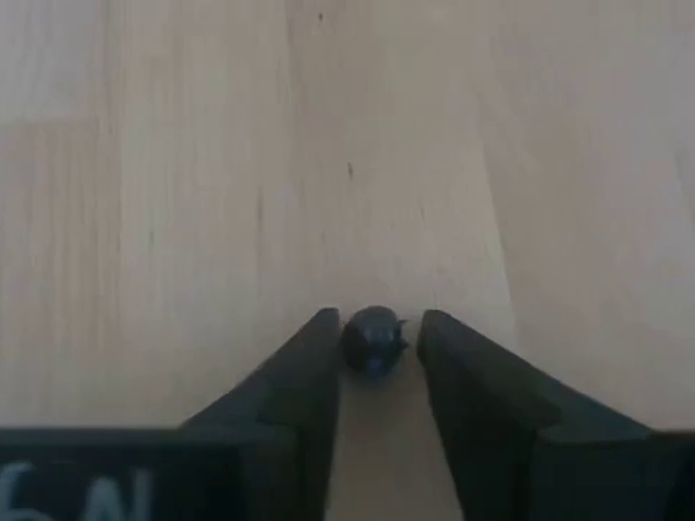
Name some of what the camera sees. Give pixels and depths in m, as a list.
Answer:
- dark berry (375, 343): 0.101 m

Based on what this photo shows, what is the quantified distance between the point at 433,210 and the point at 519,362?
4.8 centimetres

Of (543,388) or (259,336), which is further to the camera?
(259,336)

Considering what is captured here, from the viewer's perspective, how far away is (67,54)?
5.00 inches

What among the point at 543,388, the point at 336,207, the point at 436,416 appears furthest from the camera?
the point at 336,207

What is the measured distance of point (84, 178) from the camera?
0.119 meters

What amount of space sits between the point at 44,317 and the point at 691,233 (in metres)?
0.157

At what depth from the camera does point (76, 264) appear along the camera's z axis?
0.114 metres

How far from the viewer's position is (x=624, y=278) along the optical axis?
0.363 feet

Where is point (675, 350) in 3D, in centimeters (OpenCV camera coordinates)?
(7.5, 2.1, 10.7)

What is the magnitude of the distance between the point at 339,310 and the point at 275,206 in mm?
30

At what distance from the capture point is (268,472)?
0.040 metres

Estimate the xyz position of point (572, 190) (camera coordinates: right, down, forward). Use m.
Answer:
(0.056, -0.017, 0.116)

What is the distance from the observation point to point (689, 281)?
11.0 centimetres

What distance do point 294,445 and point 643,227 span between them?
0.336 ft

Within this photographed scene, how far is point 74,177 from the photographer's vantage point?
4.69 inches

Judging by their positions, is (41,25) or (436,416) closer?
(436,416)

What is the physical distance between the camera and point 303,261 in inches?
4.45
